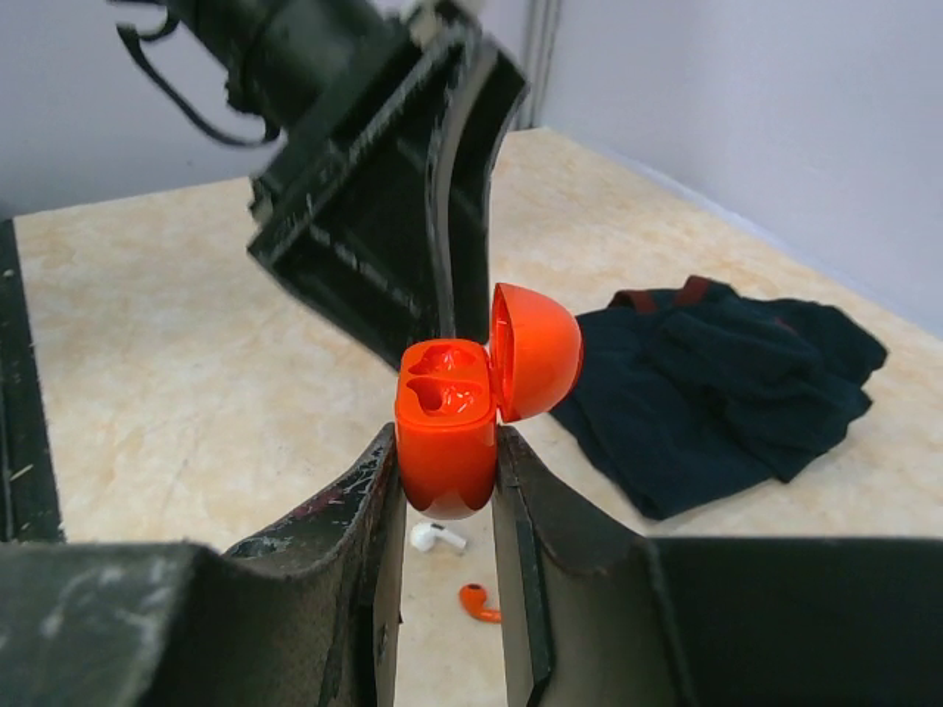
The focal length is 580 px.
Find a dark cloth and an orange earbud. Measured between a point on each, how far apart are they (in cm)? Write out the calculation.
Dark cloth: at (712, 391), depth ≈ 38.1 cm
Orange earbud: at (473, 595), depth ≈ 31.5 cm
Difference in the image plane ≈ 19.2 cm
Depth difference = 38.1 - 31.5 = 6.6 cm
Distance = sqrt(difference in the image plane^2 + depth difference^2) = sqrt(19.2^2 + 6.6^2) = 20.3 cm
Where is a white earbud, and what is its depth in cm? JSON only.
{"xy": [423, 533], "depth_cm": 33.1}
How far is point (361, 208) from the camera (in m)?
0.187
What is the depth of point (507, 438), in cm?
13.4
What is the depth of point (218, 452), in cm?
37.8
